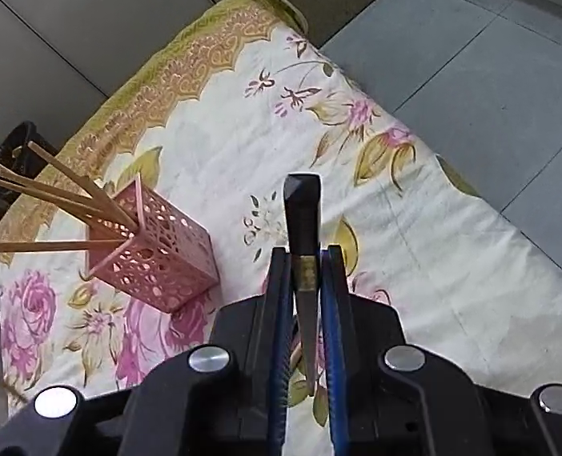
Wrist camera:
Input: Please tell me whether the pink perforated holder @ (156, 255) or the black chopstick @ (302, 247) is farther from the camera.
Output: The pink perforated holder.
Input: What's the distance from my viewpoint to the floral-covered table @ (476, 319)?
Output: 11.5 in.
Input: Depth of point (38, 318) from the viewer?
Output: 23.4 in.
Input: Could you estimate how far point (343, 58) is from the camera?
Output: 38.9 in.
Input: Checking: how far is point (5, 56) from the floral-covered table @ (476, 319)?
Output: 49.4 in.
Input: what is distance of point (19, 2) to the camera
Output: 39.9 in.
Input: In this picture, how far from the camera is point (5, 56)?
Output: 42.7 in.
